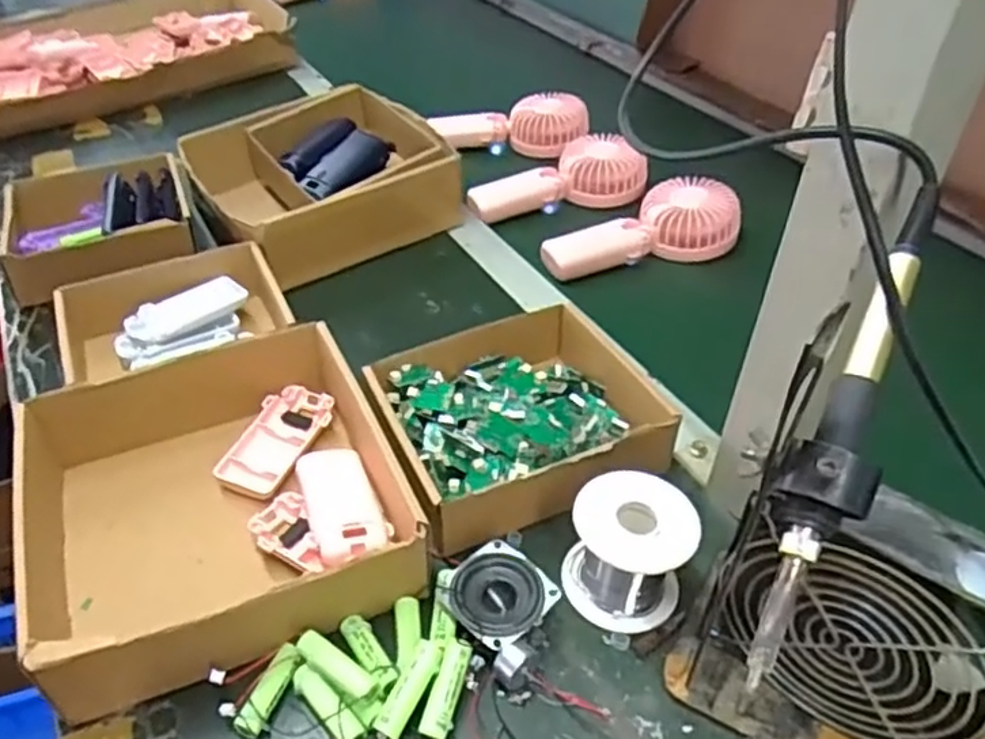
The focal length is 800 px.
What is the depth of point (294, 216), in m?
0.742
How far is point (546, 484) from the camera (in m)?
0.515
